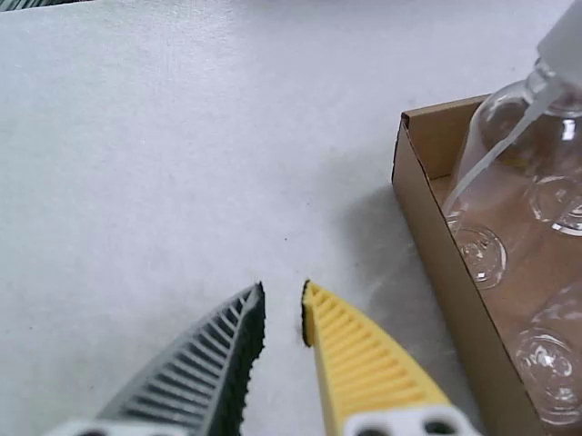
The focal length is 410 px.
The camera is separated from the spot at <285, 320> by 19.1 cm.
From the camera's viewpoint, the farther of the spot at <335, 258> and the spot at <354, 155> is the spot at <354, 155>.
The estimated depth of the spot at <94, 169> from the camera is 25.1 cm.
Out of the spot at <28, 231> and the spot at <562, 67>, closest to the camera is the spot at <562, 67>.
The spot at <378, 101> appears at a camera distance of 26.2 cm.
